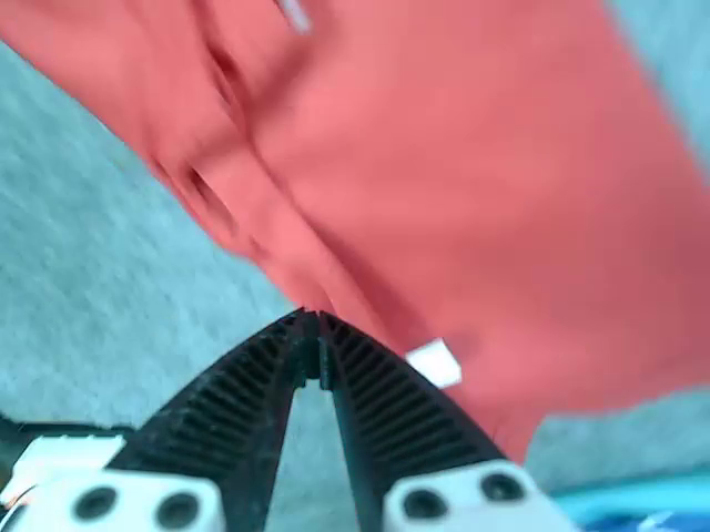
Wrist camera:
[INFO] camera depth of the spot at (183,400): 10 cm
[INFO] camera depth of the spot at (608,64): 15 cm
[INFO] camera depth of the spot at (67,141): 18 cm
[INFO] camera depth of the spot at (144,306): 21 cm
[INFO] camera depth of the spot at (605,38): 14 cm
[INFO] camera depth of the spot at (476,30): 15 cm
